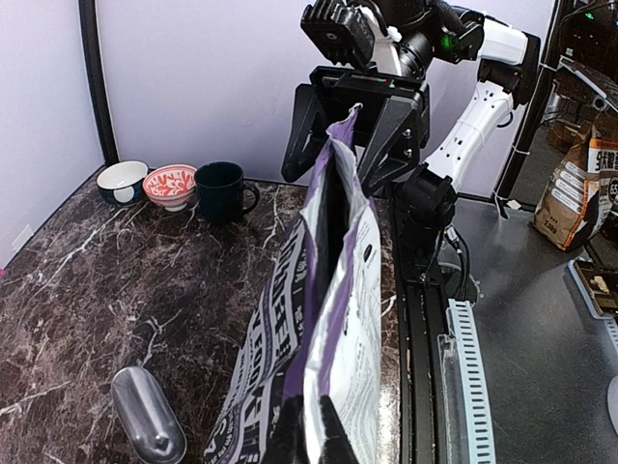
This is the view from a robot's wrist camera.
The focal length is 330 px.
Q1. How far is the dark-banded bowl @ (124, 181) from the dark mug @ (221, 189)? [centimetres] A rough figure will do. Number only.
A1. 22

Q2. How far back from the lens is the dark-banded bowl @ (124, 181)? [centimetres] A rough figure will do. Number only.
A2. 58

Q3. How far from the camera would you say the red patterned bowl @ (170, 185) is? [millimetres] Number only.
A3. 640

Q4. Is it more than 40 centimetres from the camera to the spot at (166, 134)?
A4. Yes

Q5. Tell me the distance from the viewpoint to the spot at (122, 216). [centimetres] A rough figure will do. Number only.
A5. 59

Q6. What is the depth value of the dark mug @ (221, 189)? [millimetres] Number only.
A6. 542

